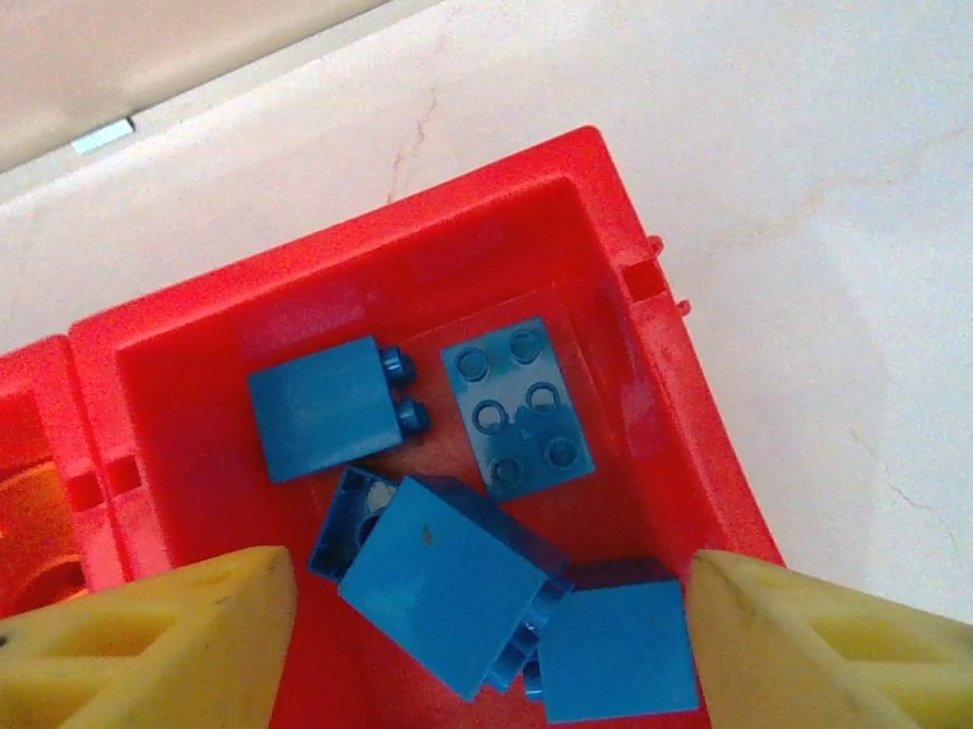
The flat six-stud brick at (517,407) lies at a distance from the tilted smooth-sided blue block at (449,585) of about 5.8cm.
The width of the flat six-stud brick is 3.1cm.
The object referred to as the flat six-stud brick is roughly 4.7cm long.
